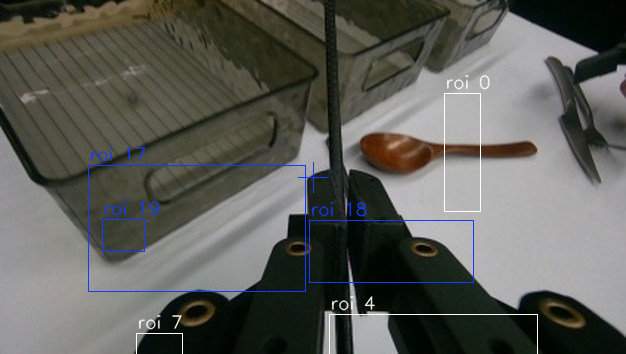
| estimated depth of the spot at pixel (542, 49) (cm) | 45.5 |
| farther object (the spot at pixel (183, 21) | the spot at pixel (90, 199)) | spot at pixel (183, 21) |
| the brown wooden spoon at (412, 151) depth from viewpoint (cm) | 26.4 |
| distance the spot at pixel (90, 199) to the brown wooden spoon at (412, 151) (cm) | 22.0 |
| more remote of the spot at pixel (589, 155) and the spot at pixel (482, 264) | spot at pixel (589, 155) |
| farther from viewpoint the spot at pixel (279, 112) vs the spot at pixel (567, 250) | spot at pixel (567, 250) |
